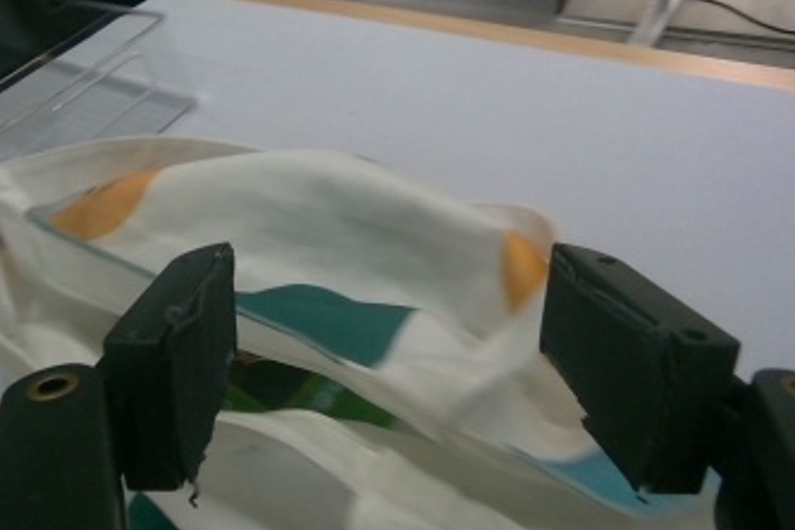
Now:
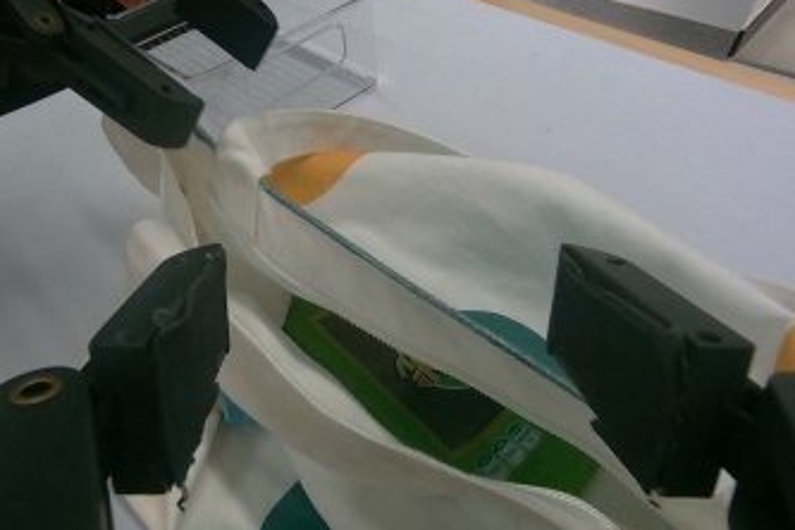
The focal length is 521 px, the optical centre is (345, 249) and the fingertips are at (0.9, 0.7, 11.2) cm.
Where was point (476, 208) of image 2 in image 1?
[262, 197]
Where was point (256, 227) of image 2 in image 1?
[37, 256]
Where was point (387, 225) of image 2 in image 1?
[194, 229]
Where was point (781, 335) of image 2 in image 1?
[499, 244]
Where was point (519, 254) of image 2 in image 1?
[309, 229]
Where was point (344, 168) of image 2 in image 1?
[144, 186]
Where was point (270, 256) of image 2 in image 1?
[58, 279]
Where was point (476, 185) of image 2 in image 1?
[255, 177]
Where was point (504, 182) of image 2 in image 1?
[279, 169]
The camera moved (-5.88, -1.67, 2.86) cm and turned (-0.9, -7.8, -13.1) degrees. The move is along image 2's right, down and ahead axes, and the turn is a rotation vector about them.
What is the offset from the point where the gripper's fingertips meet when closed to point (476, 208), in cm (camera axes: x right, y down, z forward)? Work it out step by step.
In image 1: (262, 197)
Lens distortion: small
Corrected for the turn = (262, 197) rotated by (0.9, 7.8, 13.1) degrees = (348, 180)
Disparity in x = 348 - 476 = -128 px
Pixels from centre = 348 - 345 = 3 px
Depth = (focal length * move right - pixels from centre * move ahead) / disparity = (521 * (-5.88) - 3 * 2.86) / (-128) = (-3063.48 - 8.58) / (-128) = -3072.06 / (-128) = 24.0 cm
Right of the camera = (x - centre x) * depth / focal length = (476 - 345) * 24.0 / 521 = 6.0 cm
Down from the camera = (y - centre y) * depth / focal length = (208 - 249) * 24.0 / 521 = -1.9 cm
From the fingertips = (right, down, depth) - fingertips = (6.0, -1.9, 24.0) - (0.9, 0.7, 11.2) = (5.1, -2.6, 12.8) cm
Would the fingertips close on that exact spot? no
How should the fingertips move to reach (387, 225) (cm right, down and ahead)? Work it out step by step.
In image 1: (194, 229)
Lens distortion: small
Corrected for the turn = (194, 229) rotated by (0.9, 7.8, 13.1) degrees = (277, 197)
Disparity in x = 277 - 387 = -110 px
Pixels from centre = 277 - 345 = -68 px
Depth = (focal length * move right - pixels from centre * move ahead) / disparity = (521 * (-5.88) - (-68) * 2.86) / (-110) = (-3063.48 - (-194.48)) / (-110) = -2869 / (-110) = 26.1 cm
Right of the camera = (x - centre x) * depth / focal length = (387 - 345) * 26.1 / 521 = 2.1 cm
Down from the camera = (y - centre y) * depth / focal length = (225 - 249) * 26.1 / 521 = -1.2 cm
From the fingertips = (right, down, depth) - fingertips = (2.1, -1.2, 26.1) - (0.9, 0.7, 11.2) = (1.2, -1.9, 14.9) cm
Would the fingertips close on that exact spot? no
